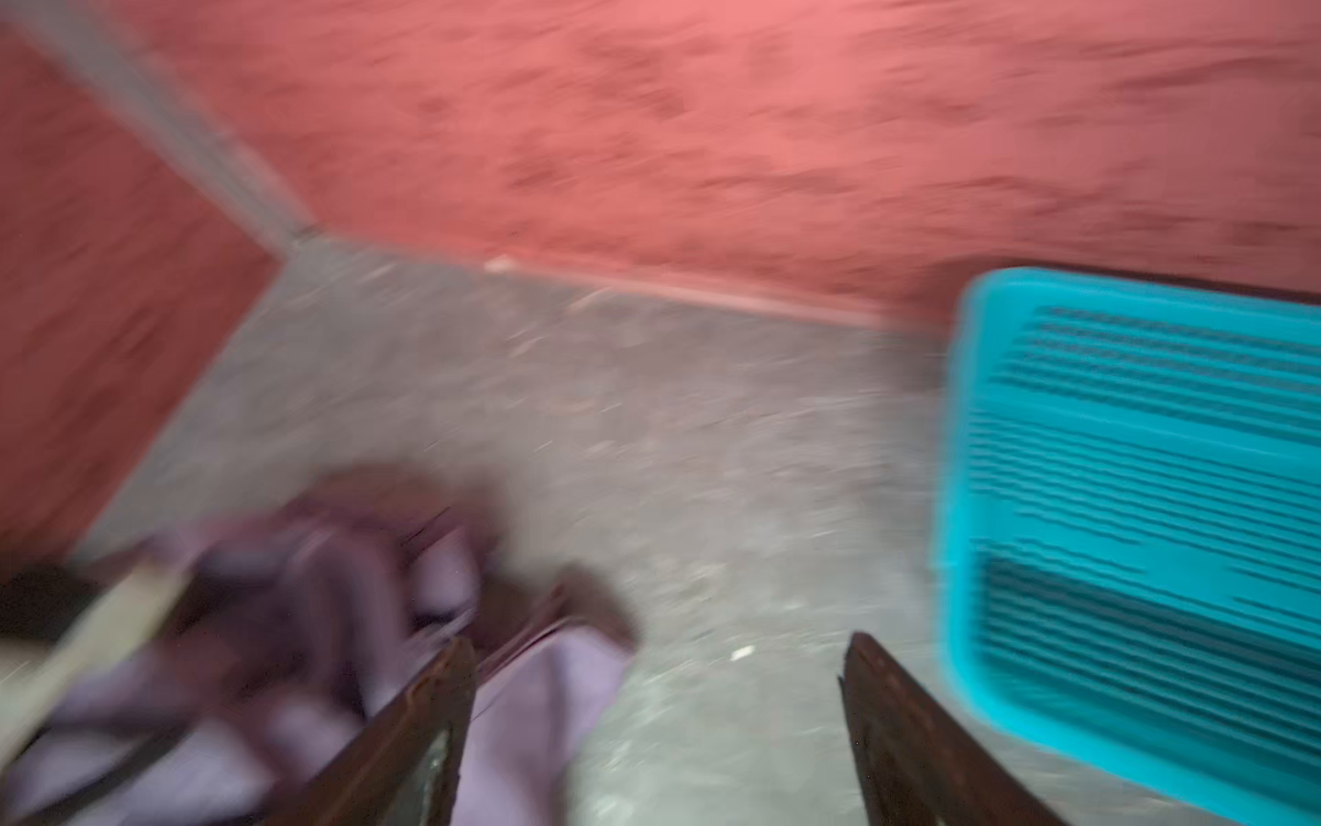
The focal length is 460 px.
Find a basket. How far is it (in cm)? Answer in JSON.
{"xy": [1144, 465], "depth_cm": 34.0}
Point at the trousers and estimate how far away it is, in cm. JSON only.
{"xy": [286, 644], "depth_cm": 32.7}
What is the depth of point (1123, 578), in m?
0.313
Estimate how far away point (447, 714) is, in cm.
8.3
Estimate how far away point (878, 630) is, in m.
0.329
